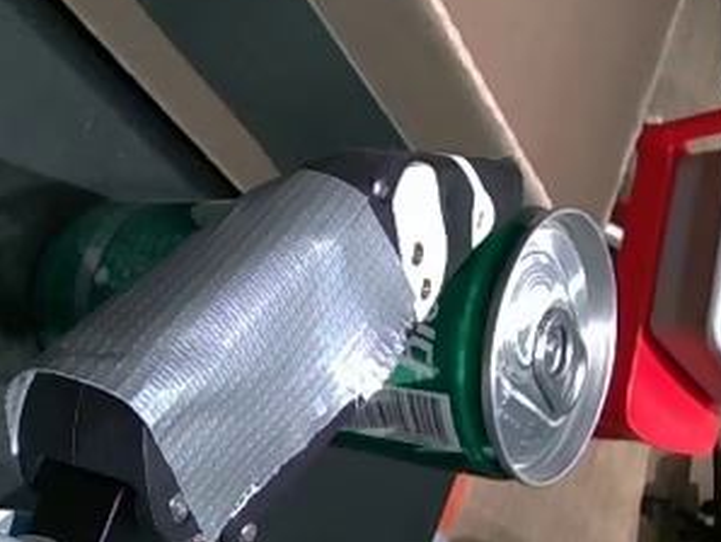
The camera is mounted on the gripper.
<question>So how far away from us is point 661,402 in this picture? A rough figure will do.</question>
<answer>135 cm.</answer>
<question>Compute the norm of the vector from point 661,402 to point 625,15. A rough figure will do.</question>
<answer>112 cm.</answer>
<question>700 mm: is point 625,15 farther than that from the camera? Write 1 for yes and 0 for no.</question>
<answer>0</answer>
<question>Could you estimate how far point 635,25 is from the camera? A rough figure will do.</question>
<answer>32 cm.</answer>
